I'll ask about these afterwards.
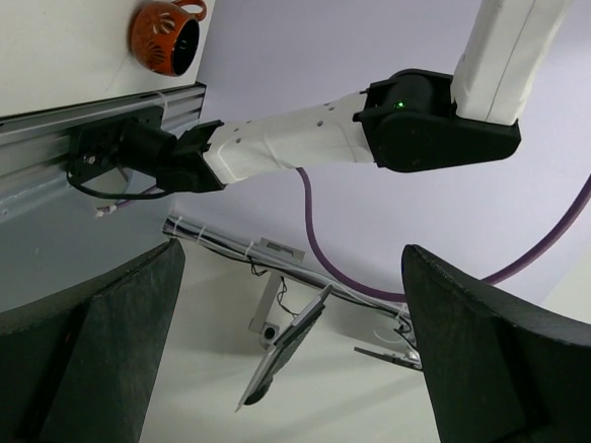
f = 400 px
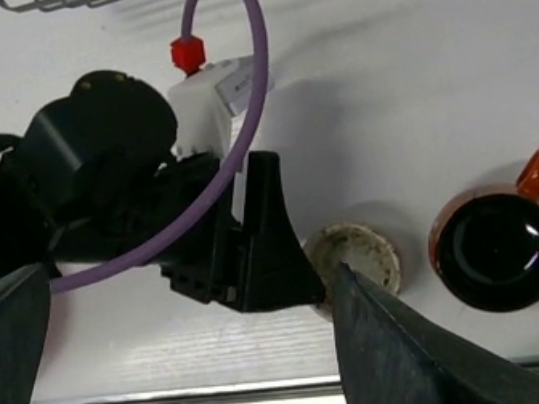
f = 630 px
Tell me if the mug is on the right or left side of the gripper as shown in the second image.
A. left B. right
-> B
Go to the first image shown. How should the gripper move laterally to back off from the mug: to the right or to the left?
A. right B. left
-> A
